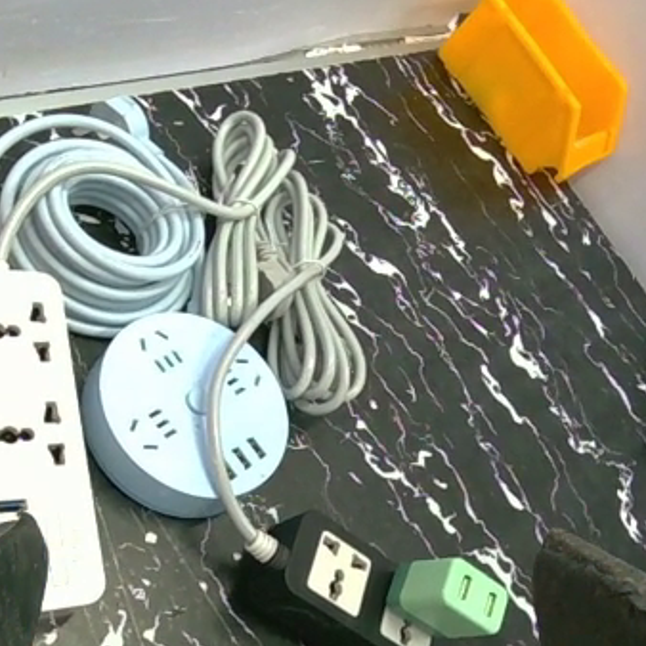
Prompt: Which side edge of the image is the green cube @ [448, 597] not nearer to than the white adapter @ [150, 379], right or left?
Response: Left.

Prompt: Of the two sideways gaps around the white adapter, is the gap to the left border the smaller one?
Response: Yes.

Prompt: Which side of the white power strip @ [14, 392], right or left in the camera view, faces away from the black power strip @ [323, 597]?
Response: Left.

